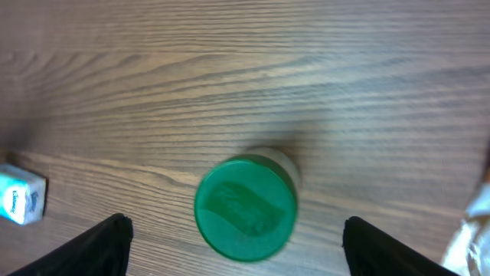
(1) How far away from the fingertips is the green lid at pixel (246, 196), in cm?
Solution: 4.7 centimeters
